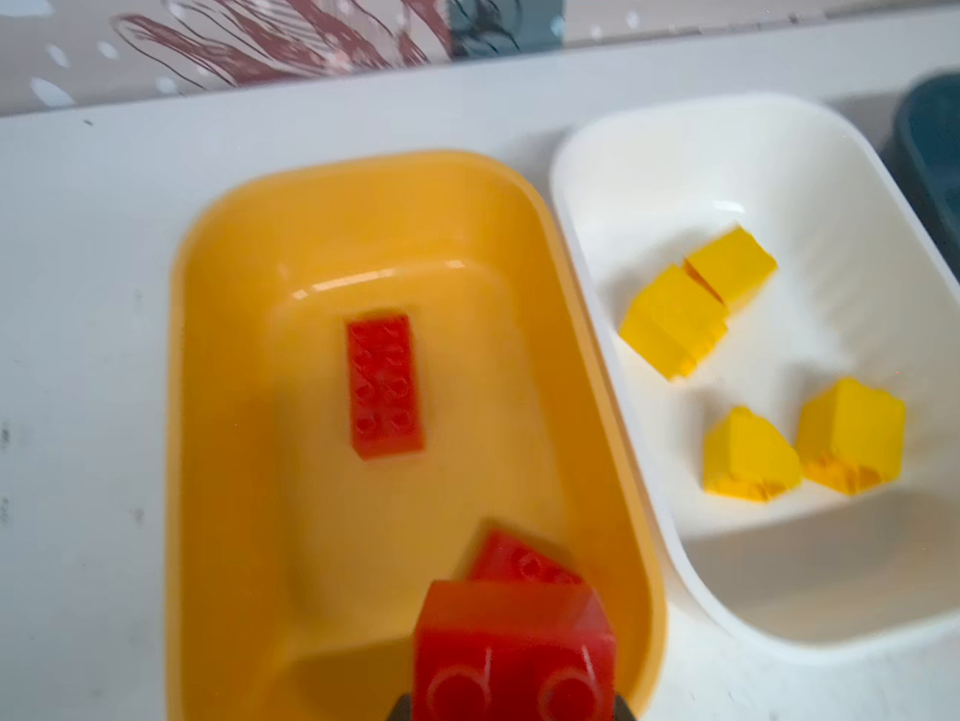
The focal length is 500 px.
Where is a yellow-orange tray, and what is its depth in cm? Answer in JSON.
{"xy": [229, 497], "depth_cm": 20.3}
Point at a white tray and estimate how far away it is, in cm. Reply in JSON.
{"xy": [821, 229], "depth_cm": 27.1}
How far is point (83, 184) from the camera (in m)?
0.301
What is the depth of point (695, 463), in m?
0.252
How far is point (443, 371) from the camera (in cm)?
26.2
